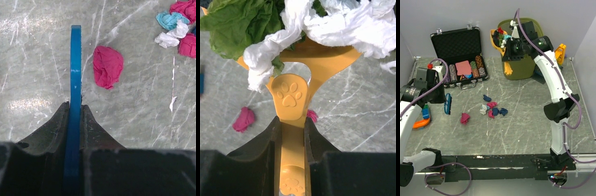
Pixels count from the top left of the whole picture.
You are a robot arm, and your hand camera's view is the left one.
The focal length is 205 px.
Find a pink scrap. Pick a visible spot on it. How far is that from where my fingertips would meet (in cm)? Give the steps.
Where the fingertips would meet: pixel (76, 107), depth ≈ 14.9 cm
Pink scrap: pixel (107, 66), depth ≈ 33.1 cm
Forward = object depth − fingertip depth = 33.1 − 14.9 = 18.2 cm
Right of the fingertips ≈ 4.2 cm
Down from the fingertips ≈ -4.6 cm
Straight-line distance = √(forward² + right² + down²) = √(18.2² + 4.2² + (-4.6)²) = 19.2 cm
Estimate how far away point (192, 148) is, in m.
0.427
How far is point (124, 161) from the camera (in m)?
0.034
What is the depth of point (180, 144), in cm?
42.1
